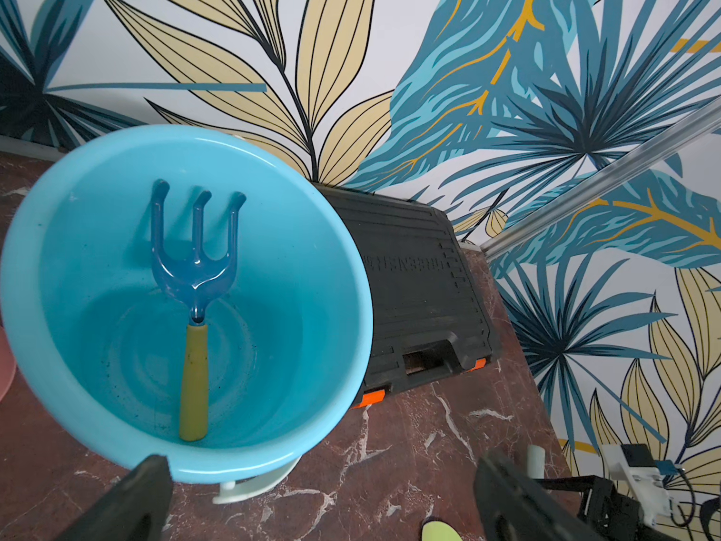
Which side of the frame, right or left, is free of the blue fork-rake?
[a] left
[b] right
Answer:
[b]
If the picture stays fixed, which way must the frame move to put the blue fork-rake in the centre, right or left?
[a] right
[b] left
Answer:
[b]
